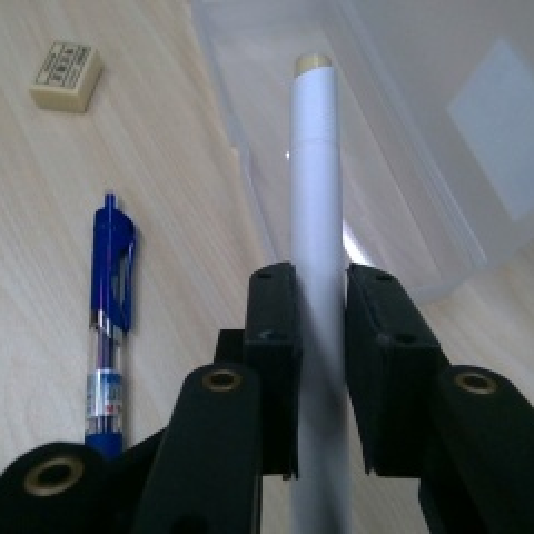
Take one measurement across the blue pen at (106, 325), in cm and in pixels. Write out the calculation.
Actual size ≈ 1.2 cm
Opposite edges: (93, 325), (128, 327)
Apparent size = √((128 - 93)² + (327 - 325)²) = 35 px
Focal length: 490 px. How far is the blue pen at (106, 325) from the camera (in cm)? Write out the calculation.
Depth = focal length · actual size / apparent size = 490 · 1.2 / 35 = 16.8 cm
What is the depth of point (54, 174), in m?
0.208
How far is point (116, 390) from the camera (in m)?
0.160
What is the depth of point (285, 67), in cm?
24.6
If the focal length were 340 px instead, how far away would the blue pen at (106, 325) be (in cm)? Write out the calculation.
Depth = focal length · actual size / apparent size = 340 · 1.2 / 35 = 11.7 cm
